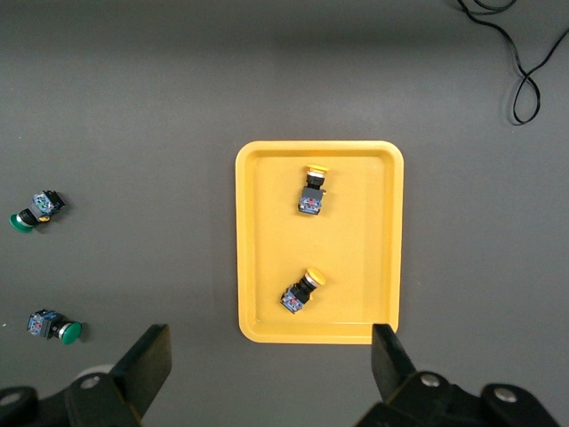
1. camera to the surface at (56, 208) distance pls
579 mm, roughly.
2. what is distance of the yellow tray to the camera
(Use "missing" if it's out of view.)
About 576 mm from the camera.
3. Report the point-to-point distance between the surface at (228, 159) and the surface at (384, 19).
About 335 mm apart.
